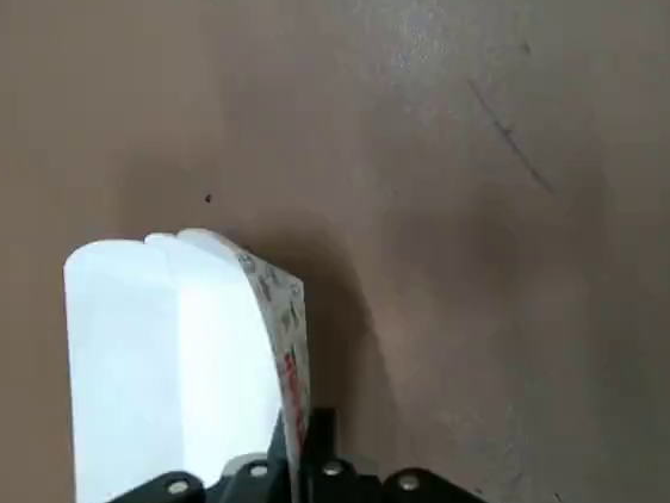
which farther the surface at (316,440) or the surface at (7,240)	the surface at (7,240)
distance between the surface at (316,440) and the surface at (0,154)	201 mm
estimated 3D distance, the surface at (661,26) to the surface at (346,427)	167 mm
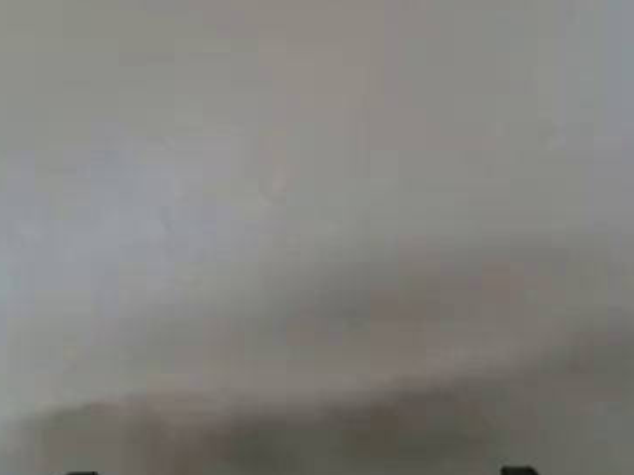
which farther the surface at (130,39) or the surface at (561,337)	the surface at (130,39)
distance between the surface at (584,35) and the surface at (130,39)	186 mm
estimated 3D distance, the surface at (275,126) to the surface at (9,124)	135 mm
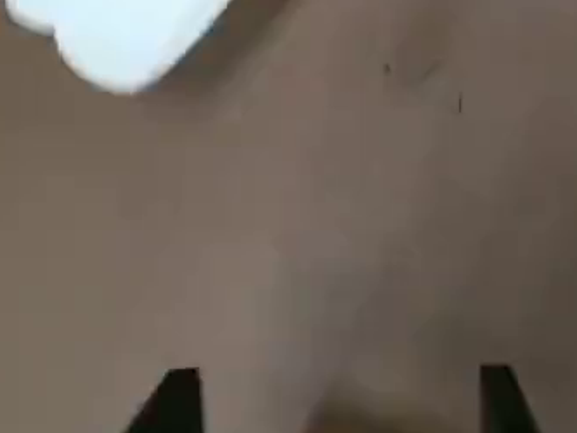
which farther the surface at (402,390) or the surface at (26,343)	the surface at (26,343)
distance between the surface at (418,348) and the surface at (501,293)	41 mm
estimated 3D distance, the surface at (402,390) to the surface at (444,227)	73 mm
